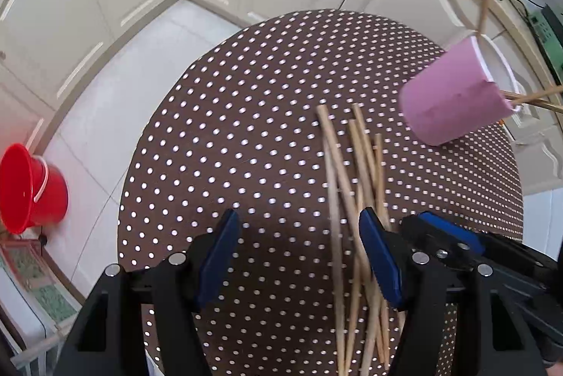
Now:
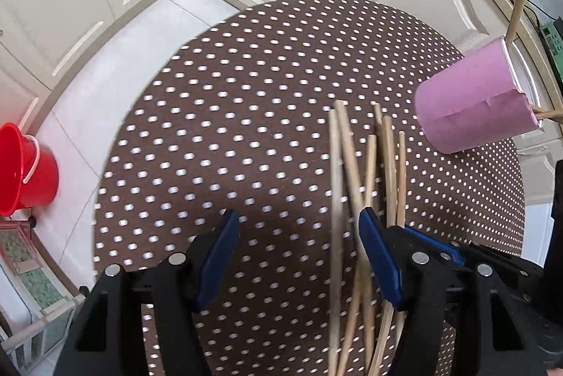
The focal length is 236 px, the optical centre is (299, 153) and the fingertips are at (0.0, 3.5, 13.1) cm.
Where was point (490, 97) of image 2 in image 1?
[463, 89]
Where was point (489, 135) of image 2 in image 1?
[466, 124]
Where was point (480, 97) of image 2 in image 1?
[454, 90]
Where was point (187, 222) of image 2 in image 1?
[197, 232]
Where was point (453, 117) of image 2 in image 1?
[433, 110]
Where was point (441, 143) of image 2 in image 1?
[427, 136]
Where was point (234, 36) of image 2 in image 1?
[235, 54]
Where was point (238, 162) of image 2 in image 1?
[240, 176]
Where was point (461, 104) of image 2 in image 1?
[437, 98]
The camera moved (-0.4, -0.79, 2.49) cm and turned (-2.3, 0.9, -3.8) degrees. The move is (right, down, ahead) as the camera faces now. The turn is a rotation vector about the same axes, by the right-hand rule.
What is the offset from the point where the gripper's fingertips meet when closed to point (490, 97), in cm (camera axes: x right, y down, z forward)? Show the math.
In image 1: (463, 89)
Lens distortion: too large to triangulate
Estimated depth ~ 12.3 cm
Right of the camera ~ 13.5 cm
Down from the camera ~ -3.9 cm
Offset = (right, down, depth) - fingertips = (13.5, -3.9, 12.3) - (0.0, 3.5, 13.1) = (13.5, -7.4, -0.8) cm
Between the fingers? no
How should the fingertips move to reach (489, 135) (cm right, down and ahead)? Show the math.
In image 1: (466, 124)
Lens distortion: too large to triangulate
Estimated depth ~ 14.3 cm
Right of the camera ~ 15.2 cm
Down from the camera ~ -1.4 cm
Offset = (right, down, depth) - fingertips = (15.2, -1.4, 14.3) - (0.0, 3.5, 13.1) = (15.2, -4.9, 1.2) cm
Between the fingers? no
